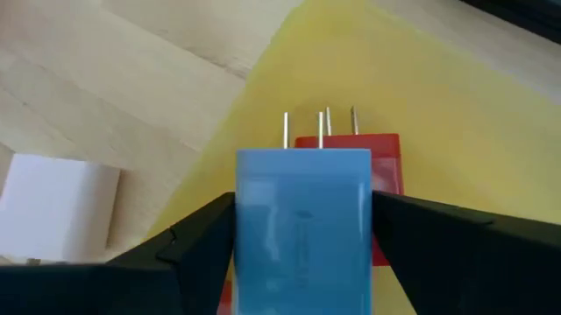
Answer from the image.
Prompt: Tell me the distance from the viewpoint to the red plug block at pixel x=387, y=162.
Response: about 4.5 inches

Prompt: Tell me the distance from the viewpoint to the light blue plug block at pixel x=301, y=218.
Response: about 3.5 inches

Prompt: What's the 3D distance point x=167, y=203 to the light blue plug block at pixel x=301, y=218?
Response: about 3.5 inches

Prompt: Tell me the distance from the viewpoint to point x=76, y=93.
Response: about 6.2 inches

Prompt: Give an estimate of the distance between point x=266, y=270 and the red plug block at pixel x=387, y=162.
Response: about 2.5 inches

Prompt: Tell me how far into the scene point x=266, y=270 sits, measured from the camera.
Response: about 3.5 inches

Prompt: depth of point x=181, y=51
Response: about 6.3 inches

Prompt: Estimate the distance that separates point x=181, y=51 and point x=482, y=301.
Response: about 6.6 inches

